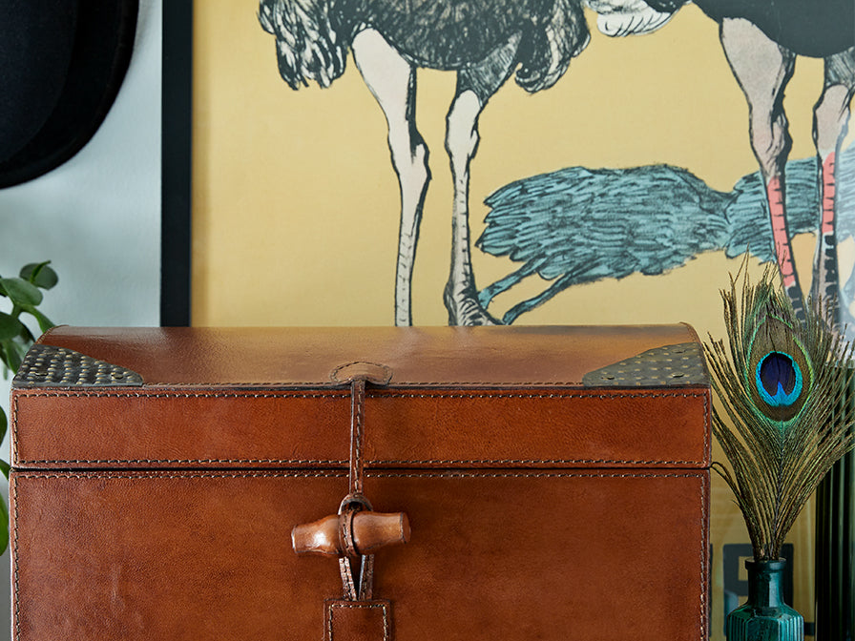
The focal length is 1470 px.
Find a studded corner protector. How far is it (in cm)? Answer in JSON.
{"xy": [70, 370], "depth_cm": 78.3}
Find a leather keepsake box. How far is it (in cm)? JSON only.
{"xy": [363, 569], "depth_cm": 75.8}
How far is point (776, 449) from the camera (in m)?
0.823
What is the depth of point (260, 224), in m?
1.009
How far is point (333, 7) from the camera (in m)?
0.995
